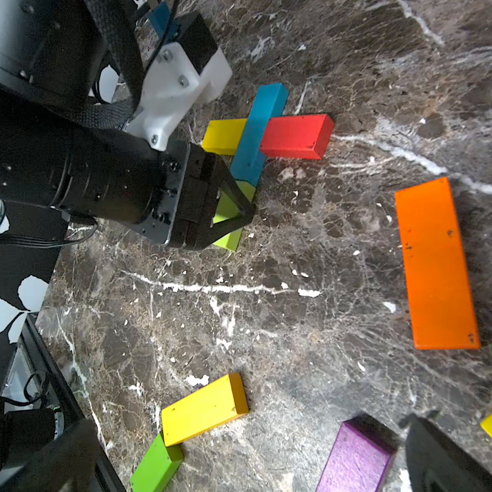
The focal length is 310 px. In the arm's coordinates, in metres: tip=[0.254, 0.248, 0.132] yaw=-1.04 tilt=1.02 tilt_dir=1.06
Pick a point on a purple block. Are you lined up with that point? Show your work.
Purple block: pixel (359, 456)
Where the gripper would land, going straight down: (376, 413)
Offset right in the image: about -0.008 m
Offset up in the image: about -0.021 m
Image right, in the arm's axes = (cos(yaw), sin(yaw)) = (cos(-1.04), sin(-1.04)) = (0.506, -0.862)
Image up, in the arm's axes = (-sin(yaw), cos(yaw)) = (0.862, 0.506)
Move = offset right * image right + offset up * image up = -0.008 * (0.506, -0.862) + (-0.021) * (0.862, 0.506) = (-0.022, -0.004) m
Target = tip + move = (0.254, 0.248) + (-0.022, -0.004) = (0.232, 0.244) m
Distance to move = sqrt((-0.022)^2 + (-0.004)^2) = 0.022 m
Lined up (within 0.02 m)? 0.022 >= 0.02, so no
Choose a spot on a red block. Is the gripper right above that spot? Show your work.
Red block: pixel (296, 134)
Where the gripper would land, going straight down: (376, 413)
Offset right in the image: about -0.029 m
Offset up in the image: about 0.195 m
Image right, in the arm's axes = (cos(yaw), sin(yaw)) = (cos(-1.04), sin(-1.04)) = (0.506, -0.862)
Image up, in the arm's axes = (-sin(yaw), cos(yaw)) = (0.862, 0.506)
Move = offset right * image right + offset up * image up = -0.029 * (0.506, -0.862) + 0.195 * (0.862, 0.506) = (0.153, 0.124) m
Target = tip + move = (0.254, 0.248) + (0.153, 0.124) = (0.407, 0.372) m
Distance to move = sqrt(0.153^2 + 0.124^2) = 0.197 m
Lined up (within 0.02 m)? 0.197 >= 0.02, so no
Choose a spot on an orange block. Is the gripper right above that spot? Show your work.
Orange block: pixel (435, 265)
Where the gripper would land, going straight down: (376, 413)
Offset right in the image: about 0.048 m
Offset up in the image: about 0.072 m
Image right, in the arm's axes = (cos(yaw), sin(yaw)) = (cos(-1.04), sin(-1.04)) = (0.506, -0.862)
Image up, in the arm's axes = (-sin(yaw), cos(yaw)) = (0.862, 0.506)
Move = offset right * image right + offset up * image up = 0.048 * (0.506, -0.862) + 0.072 * (0.862, 0.506) = (0.086, -0.005) m
Target = tip + move = (0.254, 0.248) + (0.086, -0.005) = (0.340, 0.243) m
Distance to move = sqrt(0.086^2 + (-0.005)^2) = 0.086 m
Lined up (within 0.02 m)? 0.086 >= 0.02, so no
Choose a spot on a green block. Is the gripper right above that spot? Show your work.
Green block: pixel (163, 459)
Where the gripper would land, going straight down: (376, 413)
Offset right in the image: about -0.186 m
Offset up in the image: about -0.044 m
Image right, in the arm's axes = (cos(yaw), sin(yaw)) = (cos(-1.04), sin(-1.04)) = (0.506, -0.862)
Image up, in the arm's axes = (-sin(yaw), cos(yaw)) = (0.862, 0.506)
Move = offset right * image right + offset up * image up = -0.186 * (0.506, -0.862) + (-0.044) * (0.862, 0.506) = (-0.132, 0.138) m
Target = tip + move = (0.254, 0.248) + (-0.132, 0.138) = (0.122, 0.386) m
Distance to move = sqrt((-0.132)^2 + 0.138^2) = 0.191 m
Lined up (within 0.02 m)? 0.191 >= 0.02, so no
